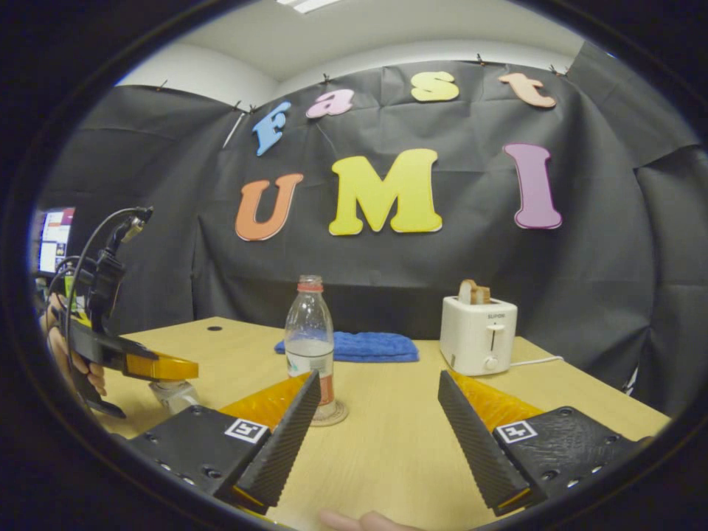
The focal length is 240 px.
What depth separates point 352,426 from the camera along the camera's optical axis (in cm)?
26.6

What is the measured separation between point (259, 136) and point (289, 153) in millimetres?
388

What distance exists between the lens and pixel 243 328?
0.799 meters

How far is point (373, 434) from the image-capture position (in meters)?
0.246

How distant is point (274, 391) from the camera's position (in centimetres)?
11.0

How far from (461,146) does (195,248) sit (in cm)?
134.0

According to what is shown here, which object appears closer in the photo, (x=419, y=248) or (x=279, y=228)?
(x=419, y=248)

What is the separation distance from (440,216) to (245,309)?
866mm

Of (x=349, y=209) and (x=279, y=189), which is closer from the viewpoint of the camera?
(x=349, y=209)

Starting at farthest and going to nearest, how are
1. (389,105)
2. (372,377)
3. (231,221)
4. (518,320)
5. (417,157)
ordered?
(231,221) > (389,105) > (417,157) > (518,320) > (372,377)

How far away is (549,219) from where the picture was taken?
1.530 ft

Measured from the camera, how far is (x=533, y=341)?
1.711 ft

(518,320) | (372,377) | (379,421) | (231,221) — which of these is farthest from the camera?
(231,221)

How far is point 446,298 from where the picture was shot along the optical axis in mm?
588

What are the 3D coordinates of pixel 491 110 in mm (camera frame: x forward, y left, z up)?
(583, -480, 664)

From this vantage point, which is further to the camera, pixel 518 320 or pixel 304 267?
pixel 304 267

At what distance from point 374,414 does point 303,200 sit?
0.811 meters

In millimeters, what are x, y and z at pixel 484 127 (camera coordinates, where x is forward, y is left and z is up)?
(594, -432, 555)

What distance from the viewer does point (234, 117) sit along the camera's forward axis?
3.919 ft

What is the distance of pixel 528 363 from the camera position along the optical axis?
38.6cm

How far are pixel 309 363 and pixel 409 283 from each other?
470mm

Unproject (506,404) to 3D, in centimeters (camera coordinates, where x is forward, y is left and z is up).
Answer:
(7.8, -7.1, -7.7)

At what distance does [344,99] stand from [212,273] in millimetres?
1166
